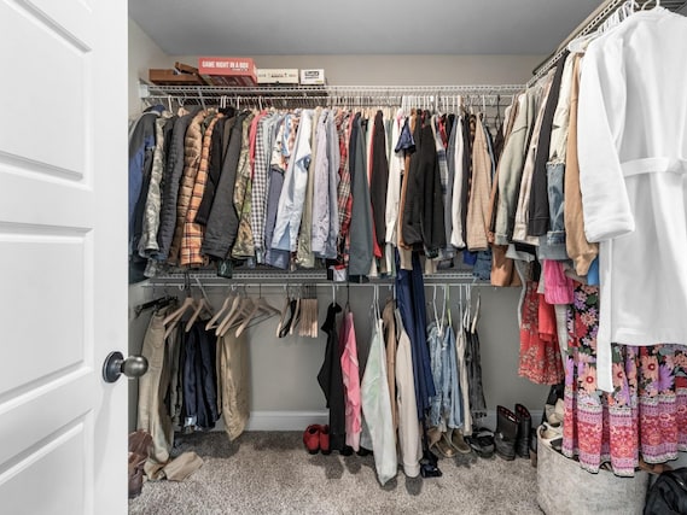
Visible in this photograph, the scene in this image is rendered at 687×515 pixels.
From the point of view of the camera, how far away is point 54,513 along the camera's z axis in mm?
580

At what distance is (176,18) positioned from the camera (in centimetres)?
179

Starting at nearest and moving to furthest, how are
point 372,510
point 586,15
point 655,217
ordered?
1. point 655,217
2. point 372,510
3. point 586,15

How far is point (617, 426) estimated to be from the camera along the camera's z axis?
3.83ft

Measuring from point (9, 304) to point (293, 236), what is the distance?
1097 millimetres

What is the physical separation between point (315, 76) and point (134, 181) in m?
1.12

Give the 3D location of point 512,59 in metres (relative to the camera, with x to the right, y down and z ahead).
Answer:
(1.09, -1.29, 2.16)

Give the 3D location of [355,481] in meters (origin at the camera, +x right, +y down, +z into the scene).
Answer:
(0.06, 1.14, 1.67)

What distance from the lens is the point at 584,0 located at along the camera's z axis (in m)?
1.69

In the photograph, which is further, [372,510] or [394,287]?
[394,287]

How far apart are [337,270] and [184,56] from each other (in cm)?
180

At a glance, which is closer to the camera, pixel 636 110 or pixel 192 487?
pixel 636 110

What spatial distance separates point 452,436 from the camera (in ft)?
6.46

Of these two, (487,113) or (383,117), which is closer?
(383,117)

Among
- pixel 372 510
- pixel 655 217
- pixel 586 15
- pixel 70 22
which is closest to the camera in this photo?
pixel 70 22

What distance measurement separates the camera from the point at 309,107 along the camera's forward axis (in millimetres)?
2050

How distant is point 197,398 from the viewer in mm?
1825

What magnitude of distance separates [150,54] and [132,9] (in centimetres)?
29

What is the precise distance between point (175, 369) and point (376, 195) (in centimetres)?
148

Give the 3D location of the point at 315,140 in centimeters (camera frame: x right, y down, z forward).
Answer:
(-14, -58, 164)

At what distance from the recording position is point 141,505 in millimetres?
1503

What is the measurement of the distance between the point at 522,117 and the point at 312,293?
1.44 meters

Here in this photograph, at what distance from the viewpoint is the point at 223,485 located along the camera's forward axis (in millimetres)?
1632
